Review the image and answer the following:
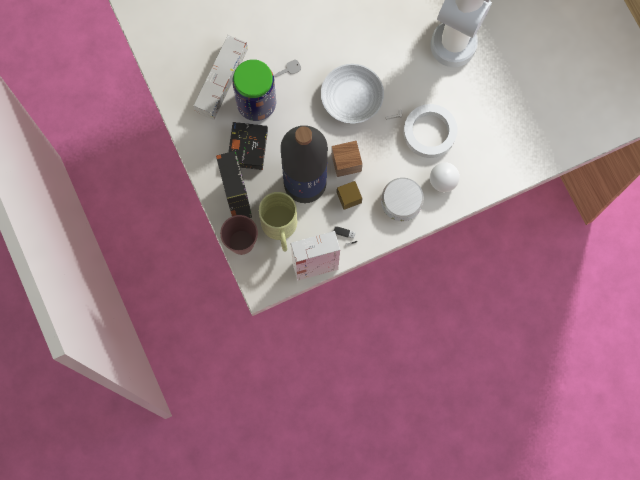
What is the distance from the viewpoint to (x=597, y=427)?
3.094m

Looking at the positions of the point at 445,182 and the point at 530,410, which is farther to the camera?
the point at 530,410

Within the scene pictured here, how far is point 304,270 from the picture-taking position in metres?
2.160

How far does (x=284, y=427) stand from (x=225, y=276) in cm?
46.0

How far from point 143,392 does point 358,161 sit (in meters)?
0.822

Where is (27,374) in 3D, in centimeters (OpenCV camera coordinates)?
(-82.0, 37.7, 312.0)

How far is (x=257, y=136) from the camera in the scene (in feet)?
7.483

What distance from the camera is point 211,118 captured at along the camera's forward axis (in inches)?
91.17

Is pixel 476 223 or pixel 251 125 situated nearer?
pixel 251 125

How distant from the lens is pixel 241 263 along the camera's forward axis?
2249 mm

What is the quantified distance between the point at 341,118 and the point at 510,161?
361 millimetres

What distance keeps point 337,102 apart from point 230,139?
23.9cm

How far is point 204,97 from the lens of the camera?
2288mm

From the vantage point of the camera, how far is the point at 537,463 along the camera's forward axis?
120.91 inches

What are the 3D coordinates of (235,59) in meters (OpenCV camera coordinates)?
(-0.175, -0.374, 2.307)

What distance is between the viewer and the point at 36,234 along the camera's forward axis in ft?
6.714
